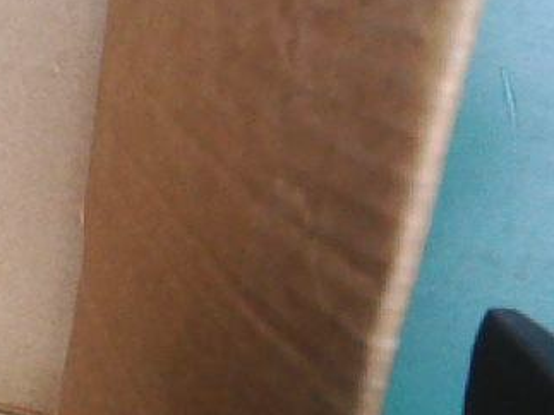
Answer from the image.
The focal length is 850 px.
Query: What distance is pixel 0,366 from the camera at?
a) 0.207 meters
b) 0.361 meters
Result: a) 0.207 meters
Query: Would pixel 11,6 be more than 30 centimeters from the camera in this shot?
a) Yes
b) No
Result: b) No
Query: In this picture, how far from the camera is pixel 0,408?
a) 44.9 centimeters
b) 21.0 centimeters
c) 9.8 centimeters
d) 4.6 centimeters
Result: b) 21.0 centimeters
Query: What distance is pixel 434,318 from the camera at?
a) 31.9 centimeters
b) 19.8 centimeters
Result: b) 19.8 centimeters
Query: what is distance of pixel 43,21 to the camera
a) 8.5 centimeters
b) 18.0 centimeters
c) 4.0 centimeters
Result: b) 18.0 centimeters
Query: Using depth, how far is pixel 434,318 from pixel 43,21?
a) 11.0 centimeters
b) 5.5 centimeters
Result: a) 11.0 centimeters
